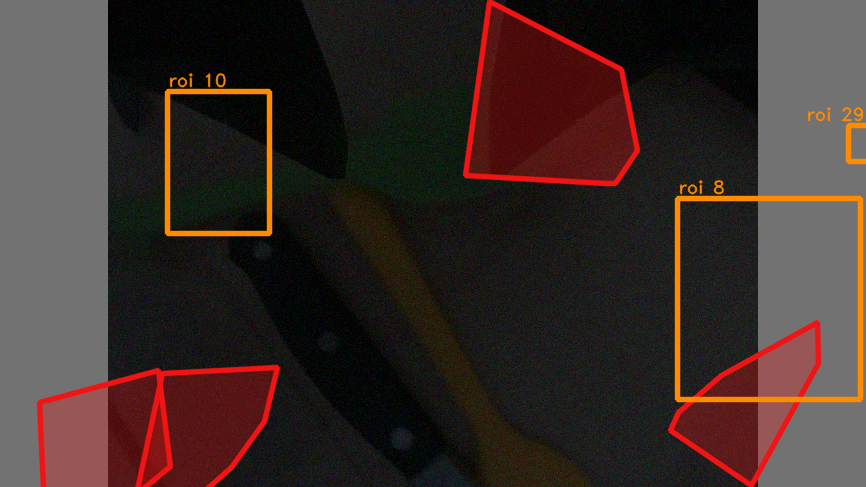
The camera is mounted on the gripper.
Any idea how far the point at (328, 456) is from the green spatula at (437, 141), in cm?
10.5 cm
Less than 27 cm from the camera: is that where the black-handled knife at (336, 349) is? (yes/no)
yes
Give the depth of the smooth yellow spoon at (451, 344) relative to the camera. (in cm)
13.6 cm
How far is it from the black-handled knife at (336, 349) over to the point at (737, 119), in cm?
15.6 cm
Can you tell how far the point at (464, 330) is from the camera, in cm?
14.1 cm
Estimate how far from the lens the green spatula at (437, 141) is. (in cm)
14.2 cm
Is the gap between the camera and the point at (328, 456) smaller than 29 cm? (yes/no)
yes
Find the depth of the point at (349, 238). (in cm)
15.0 cm
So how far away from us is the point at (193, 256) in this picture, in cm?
15.8 cm
